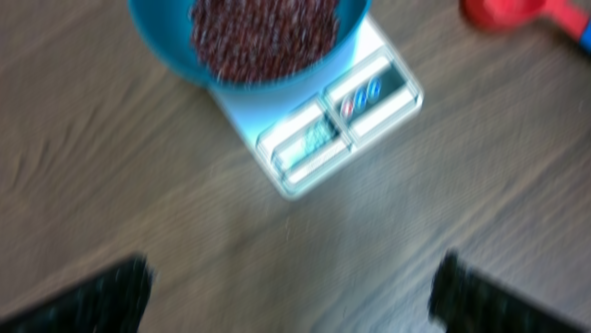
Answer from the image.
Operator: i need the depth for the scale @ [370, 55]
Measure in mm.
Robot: 264 mm
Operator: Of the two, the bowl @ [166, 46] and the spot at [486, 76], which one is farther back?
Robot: the spot at [486, 76]
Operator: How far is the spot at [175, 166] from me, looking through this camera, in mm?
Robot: 292 mm
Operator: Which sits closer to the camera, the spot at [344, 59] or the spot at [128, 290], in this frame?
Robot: the spot at [128, 290]
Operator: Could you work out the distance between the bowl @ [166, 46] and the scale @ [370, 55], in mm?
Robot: 167 mm
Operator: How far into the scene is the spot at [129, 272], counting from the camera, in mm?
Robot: 84 mm
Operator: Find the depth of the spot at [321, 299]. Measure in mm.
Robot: 276 mm
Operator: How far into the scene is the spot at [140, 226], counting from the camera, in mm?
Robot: 291 mm
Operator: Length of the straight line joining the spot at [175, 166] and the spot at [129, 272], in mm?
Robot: 222 mm
